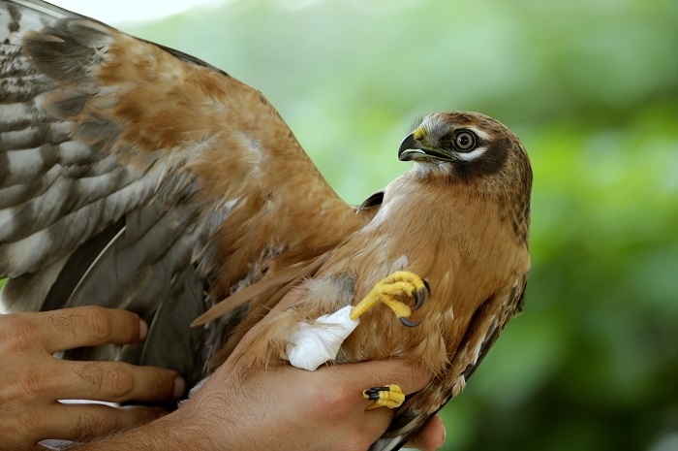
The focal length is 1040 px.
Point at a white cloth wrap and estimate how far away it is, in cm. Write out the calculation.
Pixel: (321, 339)
Edge pixels: (290, 362), (352, 307)
Apparent size = √((352 − 290)² + (362 − 307)²) = 83 px
True size ≈ 4.2 cm
Depth = focal length × true size ÷ apparent size = 1040 × 4.2 ÷ 83 = 52.6 cm
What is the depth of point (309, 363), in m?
0.53
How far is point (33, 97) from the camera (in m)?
0.56
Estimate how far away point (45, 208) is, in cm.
57.7
